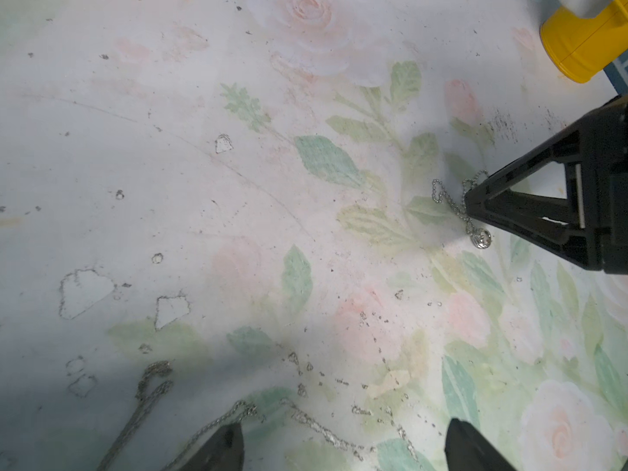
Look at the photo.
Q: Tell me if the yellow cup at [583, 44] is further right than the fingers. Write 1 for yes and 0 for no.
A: 1
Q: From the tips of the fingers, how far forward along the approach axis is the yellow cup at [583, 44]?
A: 331 mm
